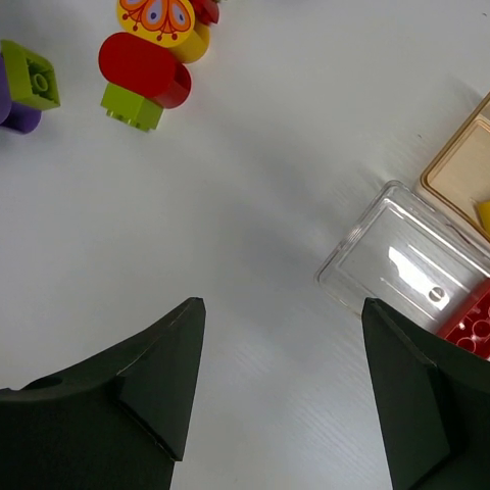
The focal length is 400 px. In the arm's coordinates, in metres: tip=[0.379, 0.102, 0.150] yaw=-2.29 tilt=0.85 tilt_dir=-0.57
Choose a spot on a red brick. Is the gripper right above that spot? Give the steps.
Red brick: pixel (486, 315)
Where the gripper would land: (319, 273)
Gap right in the image ≈ 0.117 m
Gap up in the image ≈ -0.027 m
Image right, in the arm's axes = (cos(yaw), sin(yaw)) = (cos(-2.29), sin(-2.29)) = (-0.659, -0.752)
Image up, in the arm's axes = (-sin(yaw), cos(yaw)) = (0.752, -0.659)
Move = gap right × image right + gap up × image up = 0.117 × (-0.659, -0.752) + (-0.027) × (0.752, -0.659) = (-0.097, -0.070) m
Target = tip + move = (0.379, 0.102) + (-0.097, -0.070) = (0.282, 0.032) m
Length of the move = √((-0.097)² + (-0.070)²) = 0.120 m
Lined up (within 0.02 m)? 0.120 ≥ 0.02, so no
